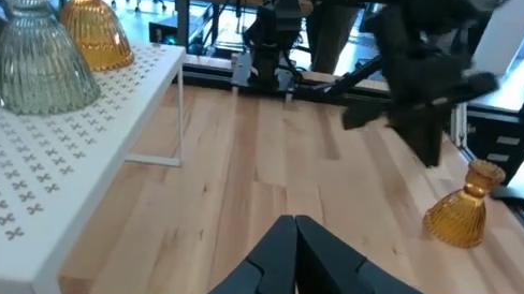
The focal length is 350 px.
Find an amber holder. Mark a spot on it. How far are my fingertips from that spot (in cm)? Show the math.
Where the fingertips would meet: pixel (296, 234), depth ≈ 11.0 cm
Amber holder: pixel (453, 222), depth ≈ 42.5 cm
Ahead = object depth - fingertip depth = 42.5 - 11.0 = 31.5 cm
Right of the fingertips ≈ 22.2 cm
Down from the fingertips ≈ 4.2 cm
Total distance = sqrt(ahead^2 + right^2 + down^2) = sqrt(31.5^2 + 22.2^2 + 4.2^2) = 38.8 cm
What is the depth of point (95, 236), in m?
0.36
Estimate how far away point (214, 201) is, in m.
0.43
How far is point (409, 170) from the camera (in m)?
0.56
